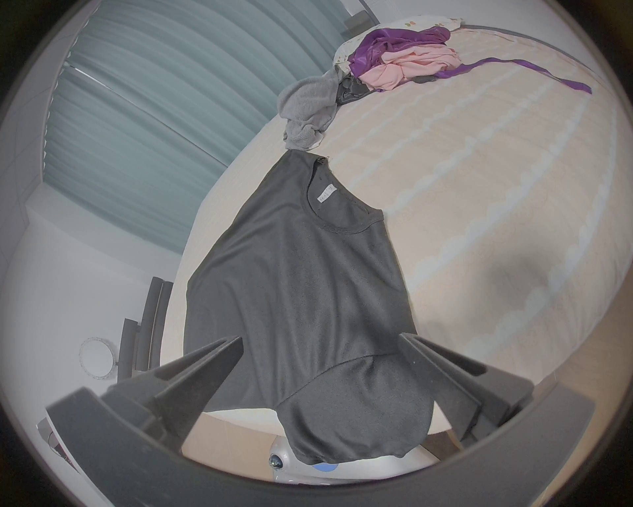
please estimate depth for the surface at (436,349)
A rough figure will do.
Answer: Around 6 cm.
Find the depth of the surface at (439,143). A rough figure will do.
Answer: Around 16 cm.
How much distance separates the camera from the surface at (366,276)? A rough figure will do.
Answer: Around 16 cm.
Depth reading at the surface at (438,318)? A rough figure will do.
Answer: Around 11 cm.
